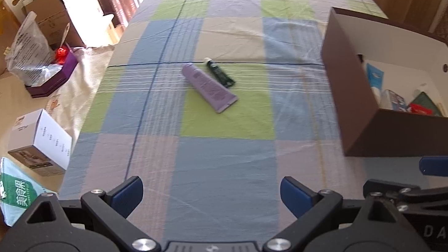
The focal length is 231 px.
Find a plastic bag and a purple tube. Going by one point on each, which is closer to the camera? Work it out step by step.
Plastic bag: at (30, 49), depth ≈ 81.2 cm
Purple tube: at (209, 87), depth ≈ 38.9 cm
Comparison: 38.9 < 81.2
Closer: purple tube
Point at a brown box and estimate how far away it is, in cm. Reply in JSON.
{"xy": [349, 99], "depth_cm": 29.9}
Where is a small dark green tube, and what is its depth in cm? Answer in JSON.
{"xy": [219, 75], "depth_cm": 41.5}
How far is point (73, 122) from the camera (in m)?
0.742
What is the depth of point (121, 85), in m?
0.437
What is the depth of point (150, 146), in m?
0.351
